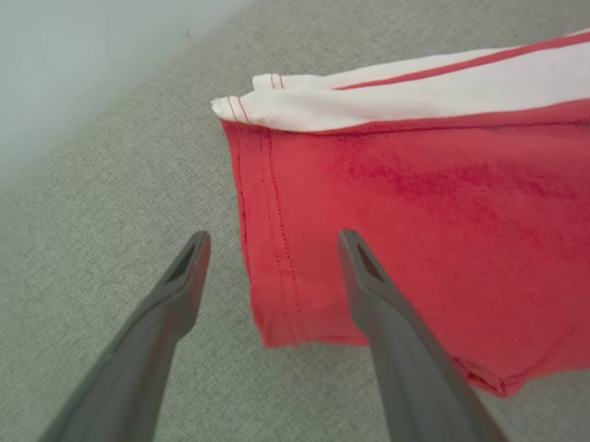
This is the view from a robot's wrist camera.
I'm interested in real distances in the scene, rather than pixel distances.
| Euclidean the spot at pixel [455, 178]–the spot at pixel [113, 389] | 15.7 cm |
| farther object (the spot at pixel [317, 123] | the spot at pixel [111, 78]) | The spot at pixel [111, 78] |
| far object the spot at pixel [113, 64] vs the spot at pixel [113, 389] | The spot at pixel [113, 64] |
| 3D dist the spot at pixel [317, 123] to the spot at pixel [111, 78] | 27.8 cm |
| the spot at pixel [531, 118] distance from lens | 15.2 cm |
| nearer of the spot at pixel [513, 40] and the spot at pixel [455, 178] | The spot at pixel [455, 178] |
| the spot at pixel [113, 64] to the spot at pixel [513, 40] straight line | 34.7 cm |
